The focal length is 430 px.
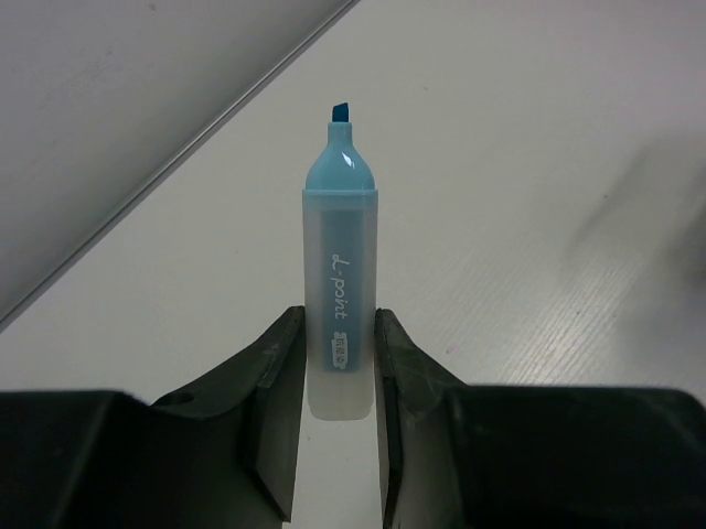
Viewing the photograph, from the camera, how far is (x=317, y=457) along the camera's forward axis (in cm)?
34.5

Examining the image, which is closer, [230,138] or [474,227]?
[474,227]

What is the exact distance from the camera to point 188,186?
1.800 ft

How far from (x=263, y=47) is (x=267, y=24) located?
3.2 cm

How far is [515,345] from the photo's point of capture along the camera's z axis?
1.134 feet

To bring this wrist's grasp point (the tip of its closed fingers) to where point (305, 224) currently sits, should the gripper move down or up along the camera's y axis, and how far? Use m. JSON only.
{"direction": "up", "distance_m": 0.031}

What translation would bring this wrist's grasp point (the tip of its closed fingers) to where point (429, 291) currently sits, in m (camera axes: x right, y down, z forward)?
(0.072, 0.003, 0.239)

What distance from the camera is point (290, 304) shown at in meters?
0.42

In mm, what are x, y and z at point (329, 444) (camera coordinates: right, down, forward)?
(-22, 141, 347)

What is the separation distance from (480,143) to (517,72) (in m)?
0.11

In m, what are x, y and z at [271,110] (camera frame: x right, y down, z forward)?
(-0.113, -0.214, 0.575)

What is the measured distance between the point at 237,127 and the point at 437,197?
12.01 inches

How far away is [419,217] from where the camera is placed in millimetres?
430

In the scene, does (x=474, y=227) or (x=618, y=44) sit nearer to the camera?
(x=474, y=227)

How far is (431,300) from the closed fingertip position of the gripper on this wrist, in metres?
0.25

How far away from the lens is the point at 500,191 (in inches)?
16.51

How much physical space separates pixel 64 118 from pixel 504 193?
524mm

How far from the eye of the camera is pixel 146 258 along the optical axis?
50.7cm

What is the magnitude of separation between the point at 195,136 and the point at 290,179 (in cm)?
22.0

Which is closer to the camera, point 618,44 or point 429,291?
point 429,291

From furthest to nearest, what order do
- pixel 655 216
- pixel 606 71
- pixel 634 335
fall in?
pixel 606 71 → pixel 655 216 → pixel 634 335

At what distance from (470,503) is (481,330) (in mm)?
340

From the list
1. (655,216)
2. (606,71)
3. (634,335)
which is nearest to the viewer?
(634,335)

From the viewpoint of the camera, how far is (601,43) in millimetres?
476

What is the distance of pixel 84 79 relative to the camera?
0.52 meters

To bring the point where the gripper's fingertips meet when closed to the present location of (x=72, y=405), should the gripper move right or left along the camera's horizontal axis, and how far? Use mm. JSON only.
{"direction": "left", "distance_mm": 16}

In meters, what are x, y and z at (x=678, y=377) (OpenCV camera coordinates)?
(0.230, 0.077, 0.304)
